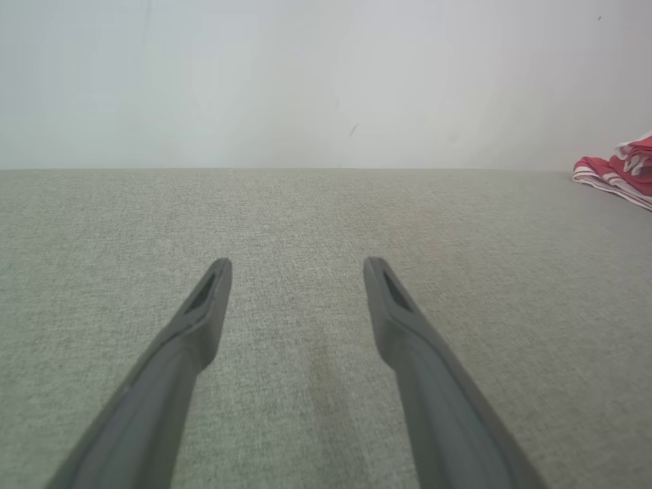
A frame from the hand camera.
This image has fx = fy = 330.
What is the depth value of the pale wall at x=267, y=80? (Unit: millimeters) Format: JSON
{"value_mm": 445}
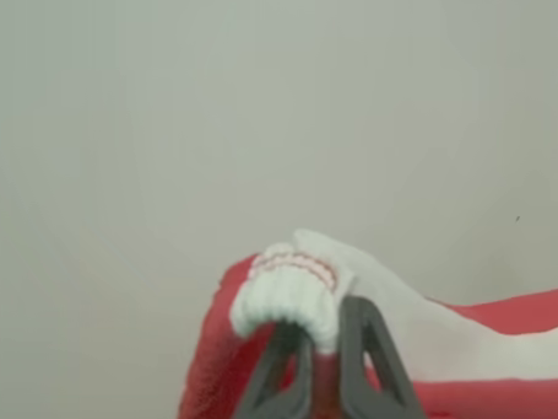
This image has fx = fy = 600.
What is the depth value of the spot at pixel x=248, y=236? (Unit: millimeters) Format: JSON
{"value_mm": 410}
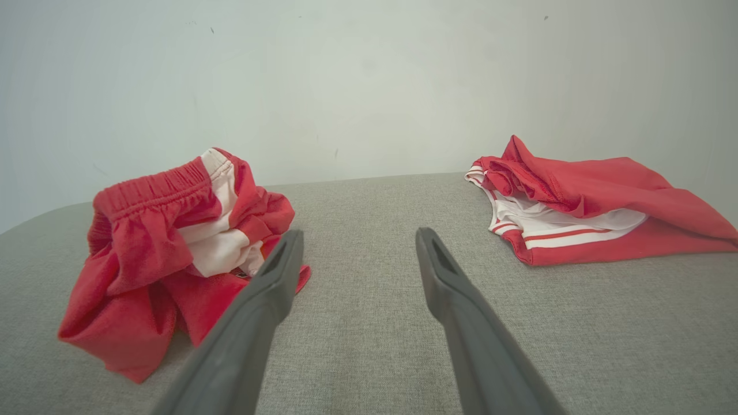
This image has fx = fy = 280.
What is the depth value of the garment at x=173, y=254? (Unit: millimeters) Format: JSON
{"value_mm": 166}
